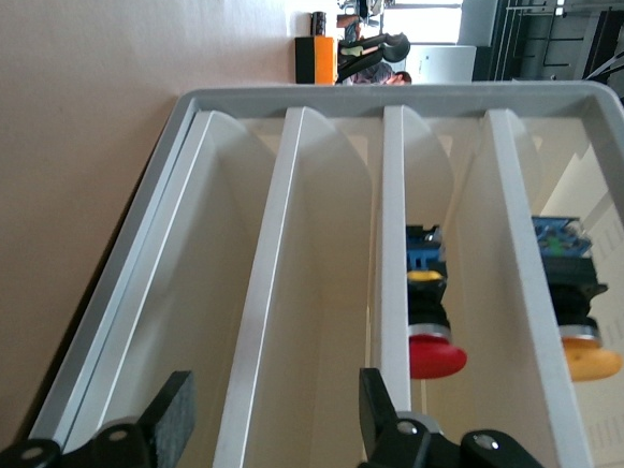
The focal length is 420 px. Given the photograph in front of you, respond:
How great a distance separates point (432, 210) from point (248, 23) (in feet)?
0.940

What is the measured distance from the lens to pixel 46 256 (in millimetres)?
182

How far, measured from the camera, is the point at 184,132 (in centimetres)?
28.1

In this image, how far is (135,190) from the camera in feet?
0.824

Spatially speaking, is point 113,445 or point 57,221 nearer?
point 113,445

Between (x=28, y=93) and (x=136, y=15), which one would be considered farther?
(x=136, y=15)

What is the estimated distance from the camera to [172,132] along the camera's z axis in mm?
276

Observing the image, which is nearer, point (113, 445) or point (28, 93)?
point (113, 445)

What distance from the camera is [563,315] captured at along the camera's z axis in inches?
7.85

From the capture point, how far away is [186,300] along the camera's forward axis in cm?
26.2

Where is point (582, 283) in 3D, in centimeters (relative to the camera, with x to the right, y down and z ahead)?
(13.2, 2.4, 20.4)

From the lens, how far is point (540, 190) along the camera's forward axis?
12.89 inches

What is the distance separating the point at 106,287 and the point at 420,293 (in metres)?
0.162

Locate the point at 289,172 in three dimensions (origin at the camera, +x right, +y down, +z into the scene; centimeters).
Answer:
(-1.4, -3.8, 25.6)

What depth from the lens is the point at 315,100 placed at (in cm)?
29.0

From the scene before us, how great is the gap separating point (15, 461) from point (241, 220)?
26.9 centimetres

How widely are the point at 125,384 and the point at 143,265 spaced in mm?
61

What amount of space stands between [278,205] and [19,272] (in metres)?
0.129

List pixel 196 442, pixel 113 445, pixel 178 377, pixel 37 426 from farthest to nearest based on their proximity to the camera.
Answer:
1. pixel 196 442
2. pixel 37 426
3. pixel 178 377
4. pixel 113 445

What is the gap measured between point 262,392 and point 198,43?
26.6 cm

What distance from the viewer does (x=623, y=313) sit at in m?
0.214

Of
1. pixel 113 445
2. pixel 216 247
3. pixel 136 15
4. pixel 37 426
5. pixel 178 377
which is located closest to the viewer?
pixel 113 445

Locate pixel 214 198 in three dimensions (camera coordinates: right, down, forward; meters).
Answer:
(-0.071, -0.026, 0.300)
